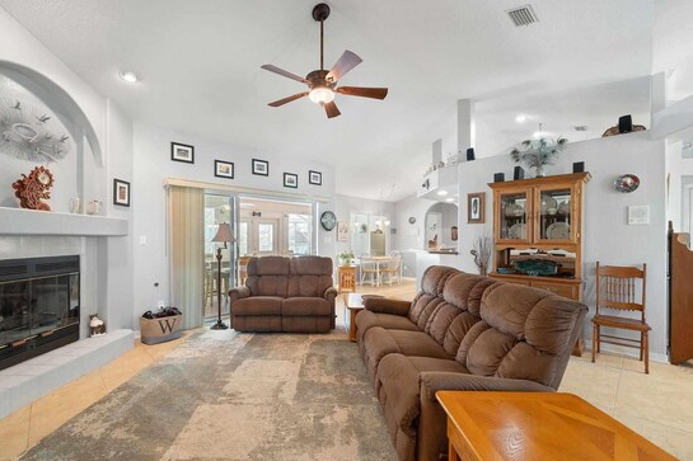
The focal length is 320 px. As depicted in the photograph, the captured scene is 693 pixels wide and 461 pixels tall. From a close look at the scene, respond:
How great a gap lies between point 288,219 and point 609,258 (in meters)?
5.28

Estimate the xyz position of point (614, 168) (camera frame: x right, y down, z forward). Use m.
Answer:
(2.95, -0.68, 3.85)

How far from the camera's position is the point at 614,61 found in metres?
3.67

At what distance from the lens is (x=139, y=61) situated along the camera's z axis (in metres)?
3.13

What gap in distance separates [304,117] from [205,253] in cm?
251

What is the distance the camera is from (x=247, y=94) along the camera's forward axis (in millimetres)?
3993

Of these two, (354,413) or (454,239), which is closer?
(354,413)

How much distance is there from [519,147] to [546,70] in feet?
3.12

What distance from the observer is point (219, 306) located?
14.3 feet

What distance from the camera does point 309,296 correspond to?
4.45 m

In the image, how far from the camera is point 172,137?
14.2 feet

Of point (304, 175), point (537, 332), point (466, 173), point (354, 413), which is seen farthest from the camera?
point (304, 175)

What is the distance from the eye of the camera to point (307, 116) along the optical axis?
476 centimetres

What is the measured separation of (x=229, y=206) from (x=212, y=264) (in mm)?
975

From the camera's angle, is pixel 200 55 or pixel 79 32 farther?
pixel 200 55

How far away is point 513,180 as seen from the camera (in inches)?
163

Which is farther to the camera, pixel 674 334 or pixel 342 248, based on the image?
pixel 342 248

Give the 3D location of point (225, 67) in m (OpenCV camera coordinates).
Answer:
(-1.32, -1.76, 3.47)

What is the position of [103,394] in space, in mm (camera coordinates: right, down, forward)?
(-1972, 1329, 2432)

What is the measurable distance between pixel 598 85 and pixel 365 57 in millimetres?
2881

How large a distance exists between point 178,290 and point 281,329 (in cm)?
157

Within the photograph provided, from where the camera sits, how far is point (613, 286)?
375 centimetres

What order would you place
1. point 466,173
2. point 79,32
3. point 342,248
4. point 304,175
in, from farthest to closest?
point 342,248, point 304,175, point 466,173, point 79,32
